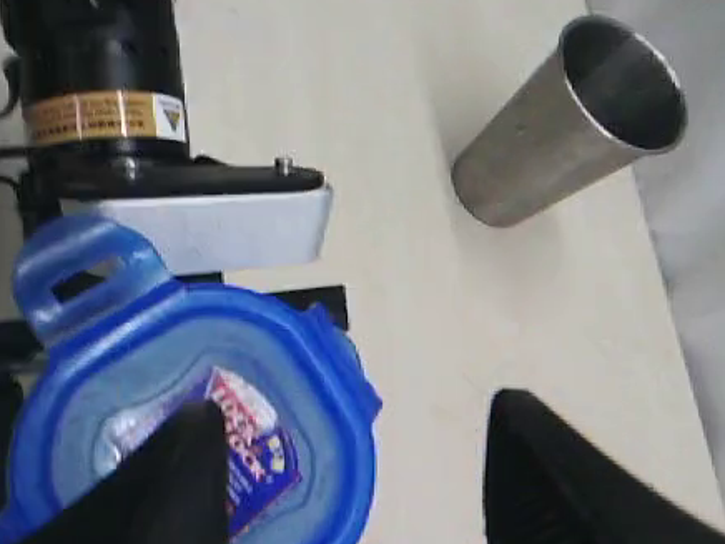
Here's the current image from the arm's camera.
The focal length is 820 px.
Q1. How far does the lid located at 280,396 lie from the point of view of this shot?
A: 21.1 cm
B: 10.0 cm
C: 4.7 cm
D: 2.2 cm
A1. A: 21.1 cm

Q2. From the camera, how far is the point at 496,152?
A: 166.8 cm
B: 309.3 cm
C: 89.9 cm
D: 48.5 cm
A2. D: 48.5 cm

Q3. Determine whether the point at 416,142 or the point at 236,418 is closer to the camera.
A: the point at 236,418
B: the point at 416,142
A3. A: the point at 236,418

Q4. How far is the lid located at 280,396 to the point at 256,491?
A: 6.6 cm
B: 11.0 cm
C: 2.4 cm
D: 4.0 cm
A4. C: 2.4 cm

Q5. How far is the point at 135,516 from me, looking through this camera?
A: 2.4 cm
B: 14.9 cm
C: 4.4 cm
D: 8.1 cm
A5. D: 8.1 cm

